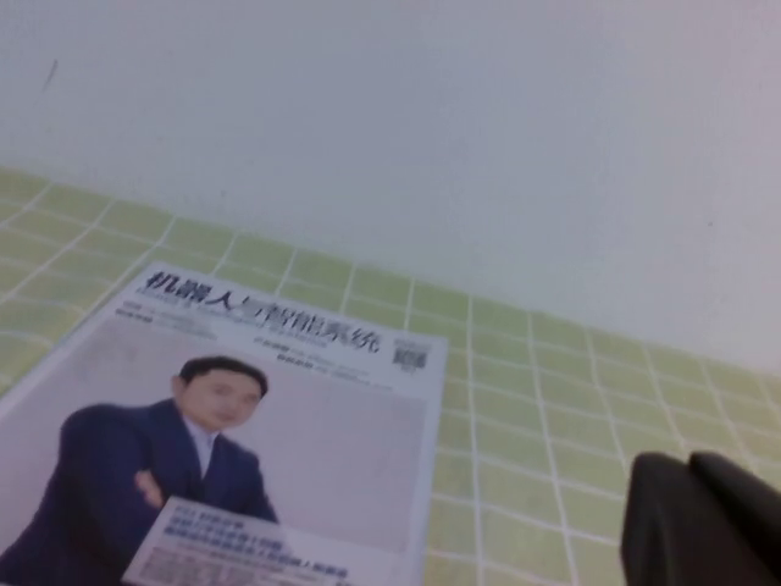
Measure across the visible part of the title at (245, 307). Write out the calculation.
Real size ≈ 15.4 cm
Endpoints: (147, 280), (378, 345)
Apparent size = √((378 - 147)² + (345 - 280)²) = 240 px
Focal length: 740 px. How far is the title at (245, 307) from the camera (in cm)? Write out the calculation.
Depth = focal length × real size / apparent size = 740 × 15.4 / 240 = 47.5 cm
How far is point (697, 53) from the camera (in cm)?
48.0
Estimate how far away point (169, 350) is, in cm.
41.9
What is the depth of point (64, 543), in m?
0.294
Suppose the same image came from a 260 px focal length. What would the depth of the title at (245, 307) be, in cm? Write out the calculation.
Depth = focal length × real size / apparent size = 260 × 15.4 / 240 = 16.7 cm
